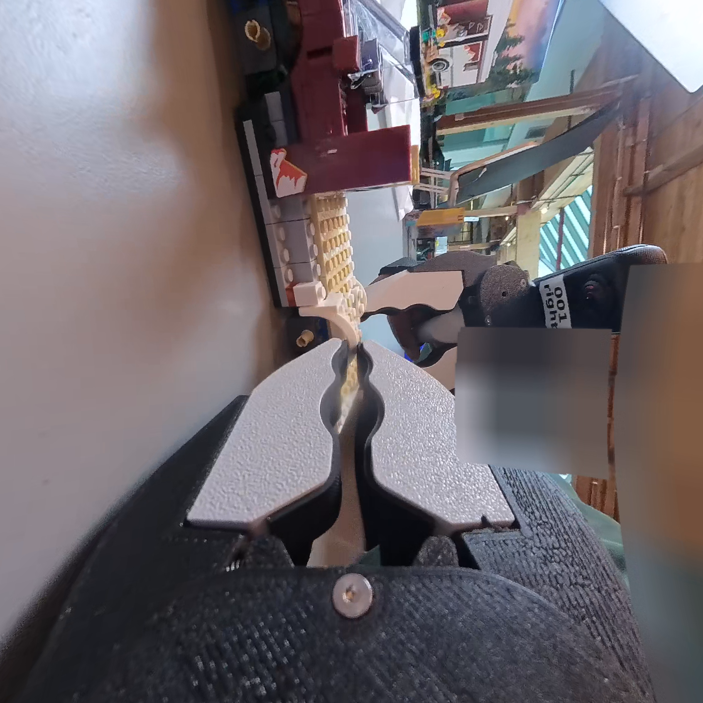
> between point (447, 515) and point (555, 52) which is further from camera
Point (555, 52).
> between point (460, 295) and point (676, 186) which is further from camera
Point (676, 186).
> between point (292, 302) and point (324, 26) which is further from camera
Point (292, 302).
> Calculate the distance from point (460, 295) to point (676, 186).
216 inches.
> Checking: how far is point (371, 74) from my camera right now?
5 inches.
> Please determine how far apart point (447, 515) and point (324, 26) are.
5 inches.
